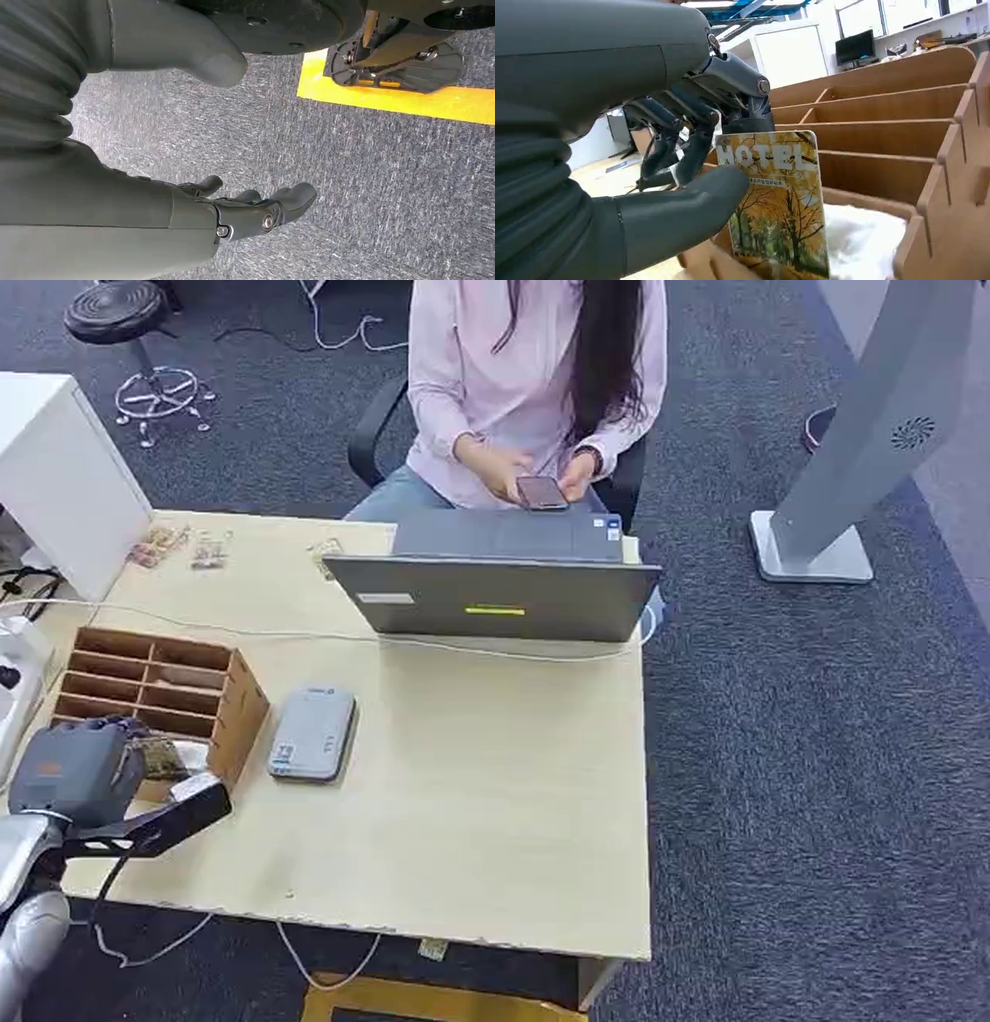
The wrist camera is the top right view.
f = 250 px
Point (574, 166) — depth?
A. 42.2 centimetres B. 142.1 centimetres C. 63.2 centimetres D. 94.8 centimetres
B

